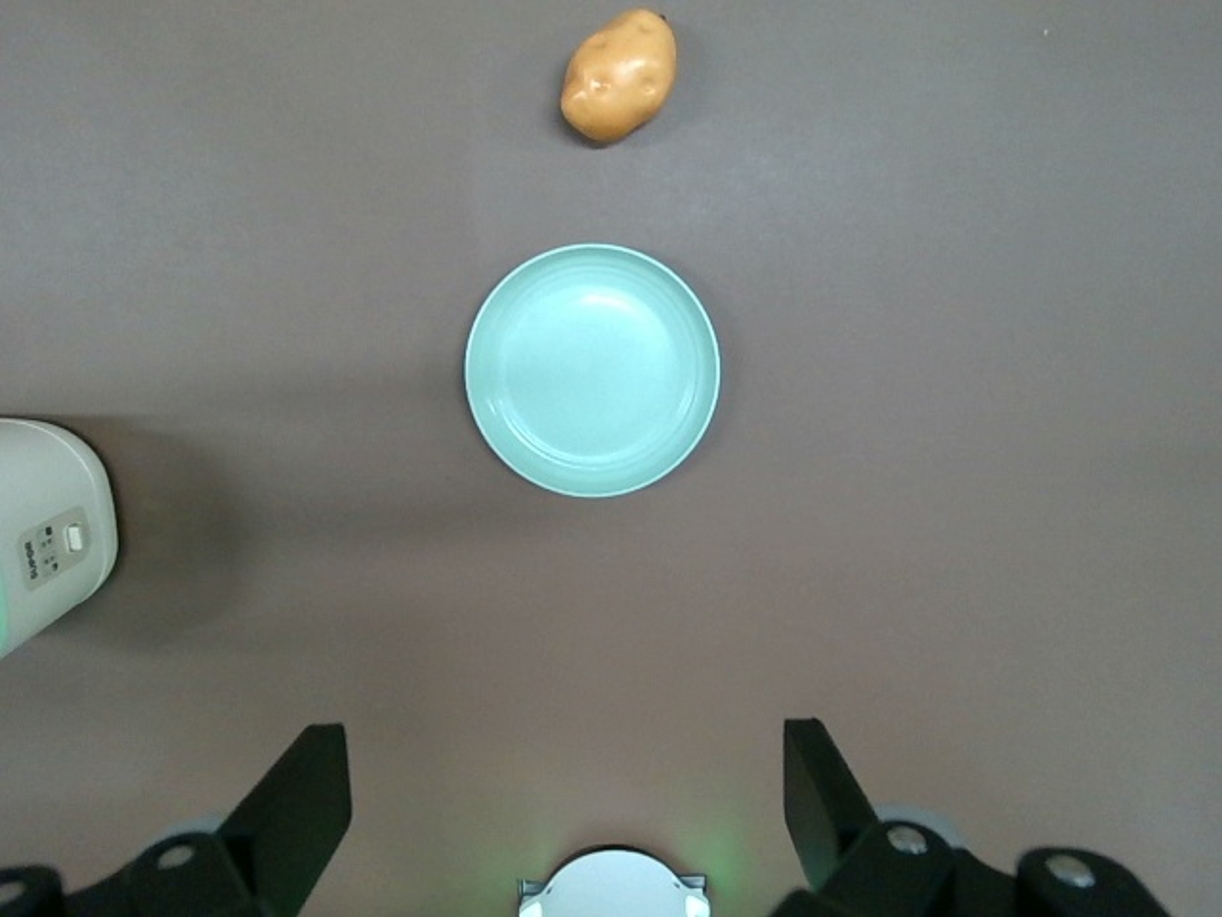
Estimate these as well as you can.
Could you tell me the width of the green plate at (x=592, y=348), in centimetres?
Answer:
19.8
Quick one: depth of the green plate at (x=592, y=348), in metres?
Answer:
0.582
